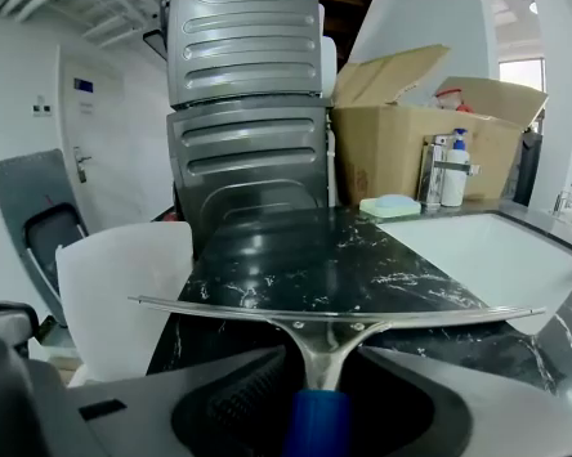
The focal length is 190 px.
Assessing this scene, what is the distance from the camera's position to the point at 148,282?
378 millimetres

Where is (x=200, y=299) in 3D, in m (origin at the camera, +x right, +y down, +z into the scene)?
(-0.089, 0.070, 0.186)

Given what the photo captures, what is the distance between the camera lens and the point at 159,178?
277.8 cm

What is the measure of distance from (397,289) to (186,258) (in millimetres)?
363

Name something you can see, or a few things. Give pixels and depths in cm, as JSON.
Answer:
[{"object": "black counter", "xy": [287, 258], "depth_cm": 21.9}]

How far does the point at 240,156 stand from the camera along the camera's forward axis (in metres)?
0.635

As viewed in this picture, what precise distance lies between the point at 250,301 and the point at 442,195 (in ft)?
1.747

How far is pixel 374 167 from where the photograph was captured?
1.757 ft

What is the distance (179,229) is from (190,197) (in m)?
0.333

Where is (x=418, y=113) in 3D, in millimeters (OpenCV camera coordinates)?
(303, -286, 372)

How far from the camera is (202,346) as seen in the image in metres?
0.131

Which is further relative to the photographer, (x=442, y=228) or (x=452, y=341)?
(x=442, y=228)

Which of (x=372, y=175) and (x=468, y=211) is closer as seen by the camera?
(x=468, y=211)

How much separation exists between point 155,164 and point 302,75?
2969 millimetres

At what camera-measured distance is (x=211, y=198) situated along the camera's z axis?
67.5 cm

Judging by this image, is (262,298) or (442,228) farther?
(442,228)

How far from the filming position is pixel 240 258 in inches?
9.13

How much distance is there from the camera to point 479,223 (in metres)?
0.337
